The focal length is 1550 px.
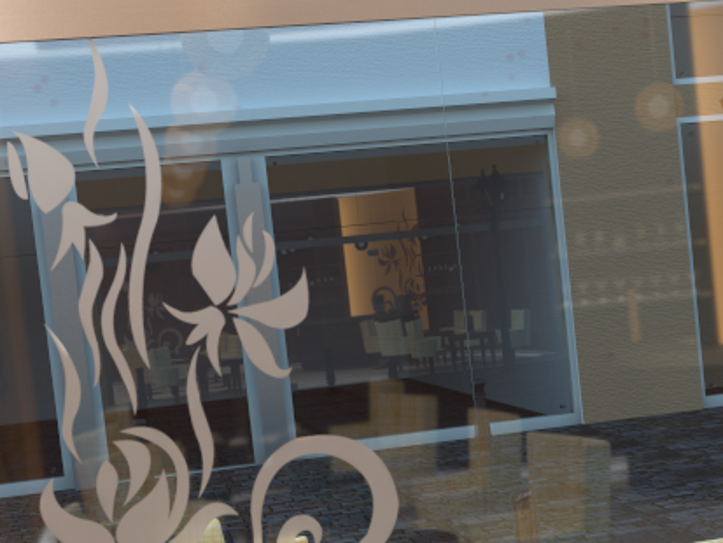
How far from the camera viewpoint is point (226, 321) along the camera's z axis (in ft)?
14.8

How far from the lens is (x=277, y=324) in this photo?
178 inches

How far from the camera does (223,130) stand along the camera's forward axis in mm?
4517

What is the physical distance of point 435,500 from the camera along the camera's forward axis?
4.58 m

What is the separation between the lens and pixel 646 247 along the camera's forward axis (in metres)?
4.69

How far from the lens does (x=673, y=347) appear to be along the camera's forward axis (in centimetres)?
469

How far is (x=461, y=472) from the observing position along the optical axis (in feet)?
15.1

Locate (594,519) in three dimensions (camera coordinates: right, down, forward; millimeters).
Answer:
(705, 752, 4641)

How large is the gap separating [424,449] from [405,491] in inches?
5.4

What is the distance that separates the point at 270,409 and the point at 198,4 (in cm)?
116

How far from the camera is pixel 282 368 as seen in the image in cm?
452

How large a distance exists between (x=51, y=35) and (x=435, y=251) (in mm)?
1217

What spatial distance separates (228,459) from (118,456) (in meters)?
0.31

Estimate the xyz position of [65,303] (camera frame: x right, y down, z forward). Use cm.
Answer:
(-82, 9, 445)

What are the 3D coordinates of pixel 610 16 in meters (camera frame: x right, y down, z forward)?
(0.75, -0.77, 4.68)

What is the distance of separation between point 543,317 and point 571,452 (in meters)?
0.42

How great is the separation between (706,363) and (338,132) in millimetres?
1319

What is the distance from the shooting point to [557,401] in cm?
463
